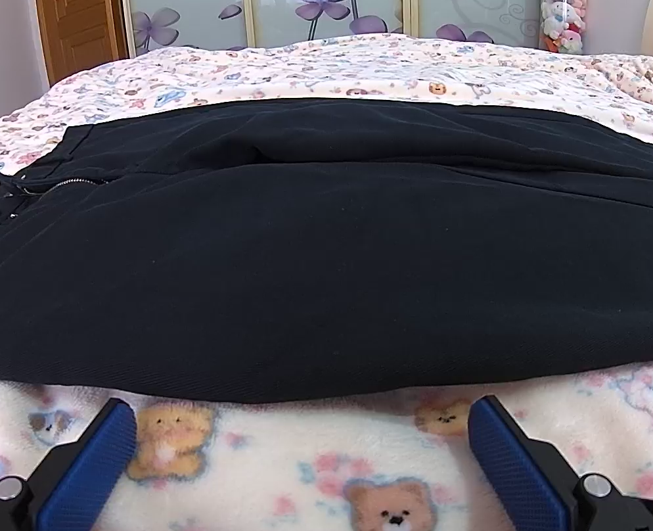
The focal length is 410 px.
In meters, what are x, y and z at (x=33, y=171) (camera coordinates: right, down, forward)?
(-0.318, -0.110, 0.349)

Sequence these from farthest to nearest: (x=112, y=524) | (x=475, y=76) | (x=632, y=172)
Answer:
(x=475, y=76) > (x=632, y=172) > (x=112, y=524)

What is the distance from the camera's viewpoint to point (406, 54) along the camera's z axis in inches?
37.40

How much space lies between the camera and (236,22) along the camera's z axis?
1.880 metres

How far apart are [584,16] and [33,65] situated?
3708 mm

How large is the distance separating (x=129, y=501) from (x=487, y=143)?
0.293 meters

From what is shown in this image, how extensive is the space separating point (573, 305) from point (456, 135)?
0.549 feet

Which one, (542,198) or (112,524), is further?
(542,198)

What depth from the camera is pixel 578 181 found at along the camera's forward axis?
259mm

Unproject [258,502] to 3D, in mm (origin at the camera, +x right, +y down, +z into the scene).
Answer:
(-16, 59, 87)

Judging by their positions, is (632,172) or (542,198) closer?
(542,198)

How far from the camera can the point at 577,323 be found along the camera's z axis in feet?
0.407

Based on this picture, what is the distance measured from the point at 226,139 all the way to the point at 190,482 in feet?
0.740

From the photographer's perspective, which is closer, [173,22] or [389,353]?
[389,353]

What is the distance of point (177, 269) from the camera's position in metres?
0.159

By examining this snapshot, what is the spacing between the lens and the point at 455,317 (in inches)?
5.27

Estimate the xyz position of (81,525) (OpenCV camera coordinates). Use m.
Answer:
(-0.055, 0.058, 0.064)

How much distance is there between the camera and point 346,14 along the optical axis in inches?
72.82

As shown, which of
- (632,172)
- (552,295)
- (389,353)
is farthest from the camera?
(632,172)

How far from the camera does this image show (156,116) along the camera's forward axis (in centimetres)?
45.5

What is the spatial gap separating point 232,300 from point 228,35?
7.399 ft

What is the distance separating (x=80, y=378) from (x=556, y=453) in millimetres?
143

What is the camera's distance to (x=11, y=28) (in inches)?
74.53
